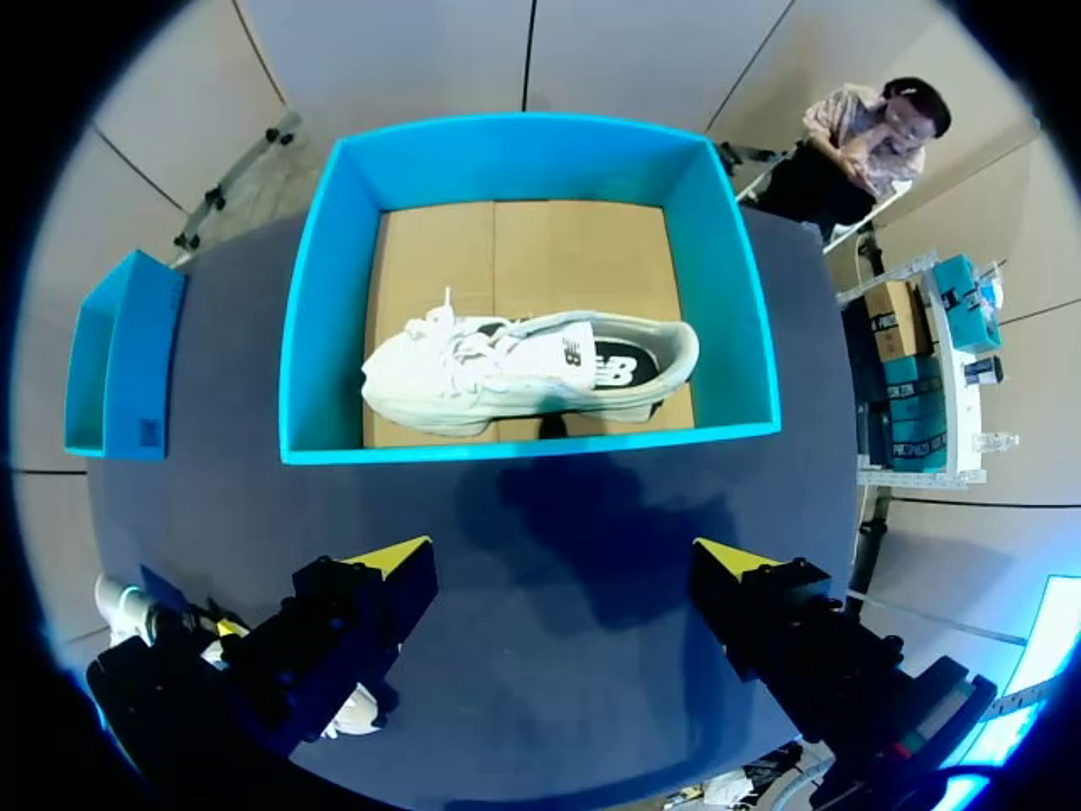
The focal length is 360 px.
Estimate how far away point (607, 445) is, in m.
0.22
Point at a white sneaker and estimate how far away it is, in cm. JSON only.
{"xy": [448, 375], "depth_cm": 26.1}
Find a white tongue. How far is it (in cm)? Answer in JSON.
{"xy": [561, 353], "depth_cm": 25.6}
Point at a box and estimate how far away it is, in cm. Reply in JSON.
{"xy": [519, 156], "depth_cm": 29.2}
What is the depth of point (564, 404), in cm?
26.7
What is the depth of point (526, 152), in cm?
28.8
